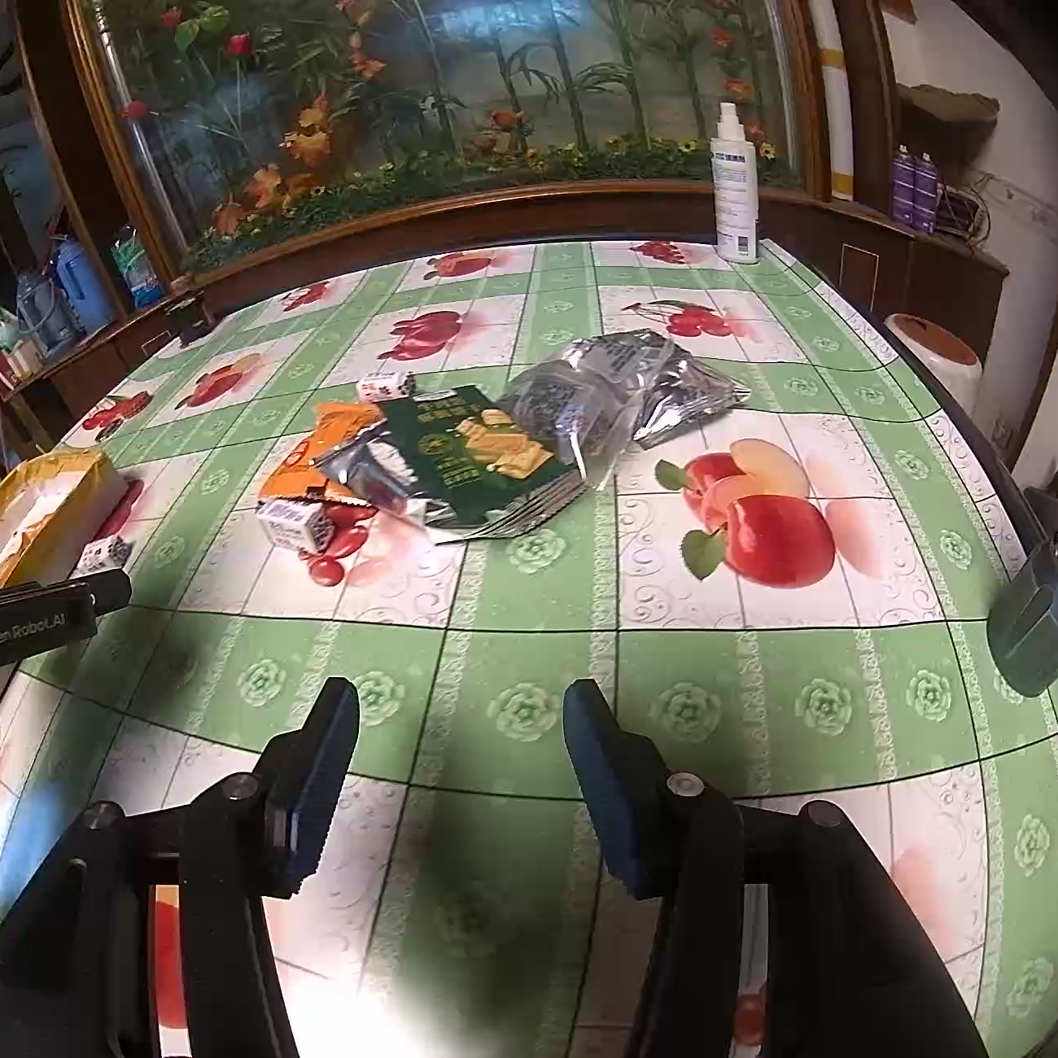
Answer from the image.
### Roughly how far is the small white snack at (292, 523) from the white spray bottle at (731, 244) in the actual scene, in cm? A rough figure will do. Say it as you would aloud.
forty-eight centimetres

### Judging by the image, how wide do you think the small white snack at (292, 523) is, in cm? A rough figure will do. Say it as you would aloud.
two centimetres

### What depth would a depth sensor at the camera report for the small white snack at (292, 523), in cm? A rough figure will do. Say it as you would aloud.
twenty-one centimetres

